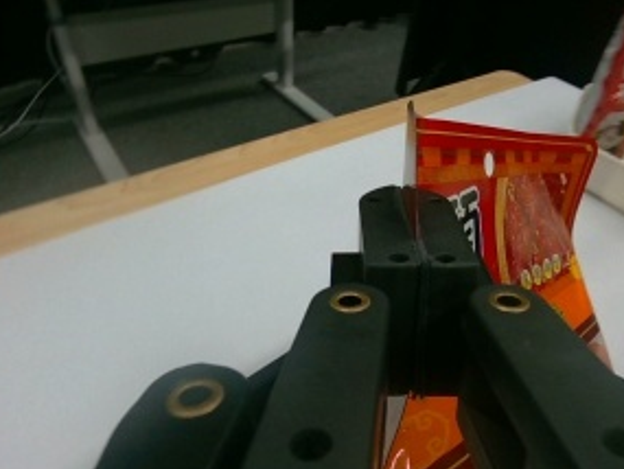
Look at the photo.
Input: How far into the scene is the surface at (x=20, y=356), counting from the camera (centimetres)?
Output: Roughly 30.5 centimetres
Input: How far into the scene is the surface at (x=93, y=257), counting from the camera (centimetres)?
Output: Roughly 36.9 centimetres
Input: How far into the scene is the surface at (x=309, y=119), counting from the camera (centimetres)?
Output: Roughly 184.3 centimetres
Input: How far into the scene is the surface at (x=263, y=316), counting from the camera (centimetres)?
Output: Roughly 33.1 centimetres
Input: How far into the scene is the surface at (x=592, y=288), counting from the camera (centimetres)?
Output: Roughly 35.8 centimetres
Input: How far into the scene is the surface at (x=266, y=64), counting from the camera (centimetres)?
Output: Roughly 219.4 centimetres
